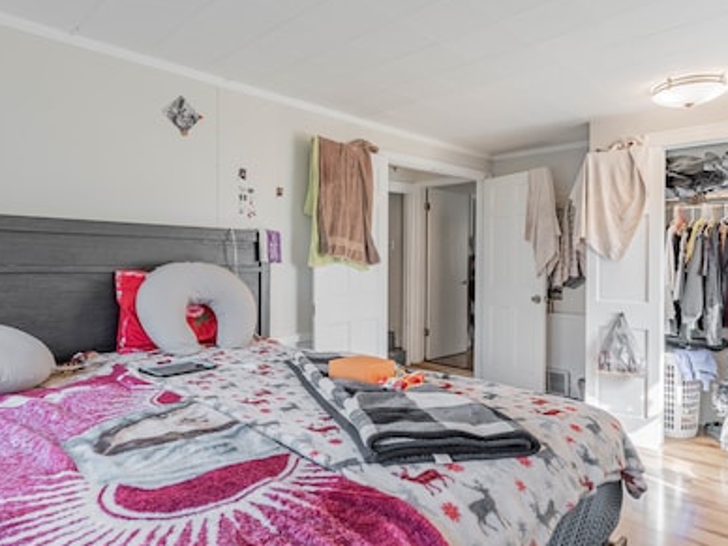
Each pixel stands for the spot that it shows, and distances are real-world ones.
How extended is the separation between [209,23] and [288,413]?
184cm

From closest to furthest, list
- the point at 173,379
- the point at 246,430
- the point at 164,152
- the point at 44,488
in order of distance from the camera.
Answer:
1. the point at 44,488
2. the point at 246,430
3. the point at 173,379
4. the point at 164,152

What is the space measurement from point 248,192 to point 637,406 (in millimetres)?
2942

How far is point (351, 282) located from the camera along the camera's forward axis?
3680 millimetres

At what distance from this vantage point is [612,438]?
4.63 feet

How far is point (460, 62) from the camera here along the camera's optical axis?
272 centimetres

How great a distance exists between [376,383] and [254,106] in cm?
223

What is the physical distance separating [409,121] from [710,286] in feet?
7.59

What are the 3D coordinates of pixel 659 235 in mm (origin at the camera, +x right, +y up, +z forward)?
(1979, 253, 3410)

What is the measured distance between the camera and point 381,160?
387 cm

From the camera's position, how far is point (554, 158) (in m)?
4.49

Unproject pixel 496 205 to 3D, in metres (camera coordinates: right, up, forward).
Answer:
(1.19, 0.61, 4.61)

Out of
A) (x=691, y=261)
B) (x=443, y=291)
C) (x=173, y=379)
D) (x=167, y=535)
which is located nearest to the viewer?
(x=167, y=535)

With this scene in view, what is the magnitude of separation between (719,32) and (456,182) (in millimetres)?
3448

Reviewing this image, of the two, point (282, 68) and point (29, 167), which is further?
point (282, 68)

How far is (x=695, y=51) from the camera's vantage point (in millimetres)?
2501

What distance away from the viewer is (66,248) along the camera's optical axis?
2.39 meters

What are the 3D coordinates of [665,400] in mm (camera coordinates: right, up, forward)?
(2088, -879, 3535)

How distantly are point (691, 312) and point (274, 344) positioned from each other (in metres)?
2.72

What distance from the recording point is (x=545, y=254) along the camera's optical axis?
417cm

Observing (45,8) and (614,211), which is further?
(614,211)

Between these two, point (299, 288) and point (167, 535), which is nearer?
point (167, 535)

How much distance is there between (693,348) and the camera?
3.59 m
